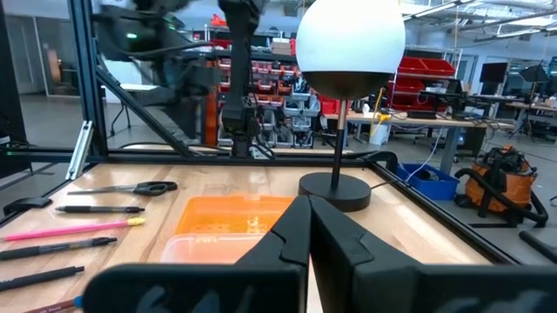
Toward which side of the frame must the pink pencil at pixel 132,222 be moved to get to the black pen at pixel 31,251? Choose left or right.
(a) left
(b) right
a
Quick question: up or down in the image to get the gripper away from the black pen at pixel 31,251?
(a) down
(b) up
b
